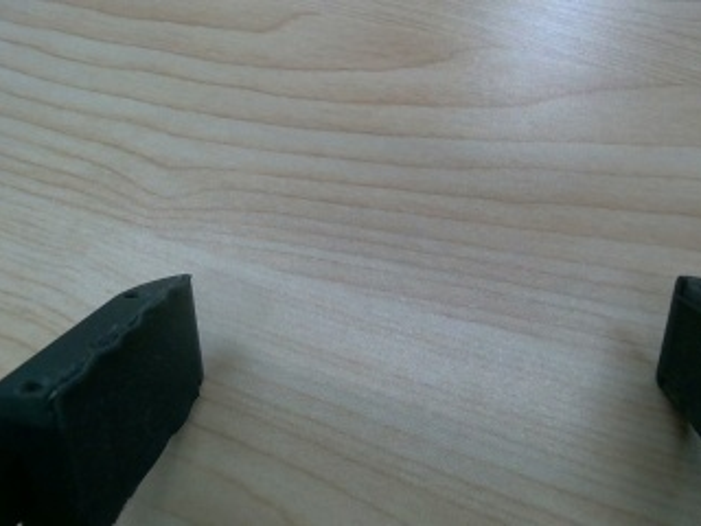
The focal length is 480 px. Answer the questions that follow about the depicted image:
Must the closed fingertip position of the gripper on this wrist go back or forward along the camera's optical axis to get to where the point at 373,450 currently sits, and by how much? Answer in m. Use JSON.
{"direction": "back", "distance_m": 0.022}

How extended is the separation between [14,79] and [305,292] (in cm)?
10.9

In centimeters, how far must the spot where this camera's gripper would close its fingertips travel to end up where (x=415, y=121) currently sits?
4.6

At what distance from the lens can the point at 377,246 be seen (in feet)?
0.36

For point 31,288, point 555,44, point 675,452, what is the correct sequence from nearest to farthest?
point 675,452, point 31,288, point 555,44

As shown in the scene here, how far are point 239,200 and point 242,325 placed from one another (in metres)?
0.03

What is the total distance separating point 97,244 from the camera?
0.376ft

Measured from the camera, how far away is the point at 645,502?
0.08 m

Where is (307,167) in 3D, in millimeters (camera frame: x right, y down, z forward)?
(-10, -24, 120)

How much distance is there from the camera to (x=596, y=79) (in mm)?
128

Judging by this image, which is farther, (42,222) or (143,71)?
(143,71)

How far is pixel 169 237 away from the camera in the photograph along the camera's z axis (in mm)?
114

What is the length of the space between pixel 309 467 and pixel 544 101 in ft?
0.35

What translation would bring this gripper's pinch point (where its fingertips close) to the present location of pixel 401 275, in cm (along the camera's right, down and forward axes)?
(-0.6, -0.4, -0.6)

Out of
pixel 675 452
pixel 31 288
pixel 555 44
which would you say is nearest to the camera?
pixel 675 452

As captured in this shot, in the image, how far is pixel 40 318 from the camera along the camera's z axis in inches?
4.22

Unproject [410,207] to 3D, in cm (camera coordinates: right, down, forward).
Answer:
(1.5, -1.3, 11.3)

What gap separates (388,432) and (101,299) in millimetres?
68

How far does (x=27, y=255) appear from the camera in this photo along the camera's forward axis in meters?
0.12

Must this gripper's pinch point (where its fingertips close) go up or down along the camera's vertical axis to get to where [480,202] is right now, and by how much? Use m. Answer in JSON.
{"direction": "up", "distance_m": 0.021}

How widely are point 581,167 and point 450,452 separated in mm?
77

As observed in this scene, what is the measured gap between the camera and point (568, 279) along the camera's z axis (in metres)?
0.10

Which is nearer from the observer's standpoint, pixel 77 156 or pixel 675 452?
pixel 675 452

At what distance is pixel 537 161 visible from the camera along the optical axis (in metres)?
0.12

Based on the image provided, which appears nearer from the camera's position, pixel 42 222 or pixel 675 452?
pixel 675 452

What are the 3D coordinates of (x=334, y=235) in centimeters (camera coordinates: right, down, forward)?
(-0.4, -0.6, 11.1)

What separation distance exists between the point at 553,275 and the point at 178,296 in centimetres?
7.7
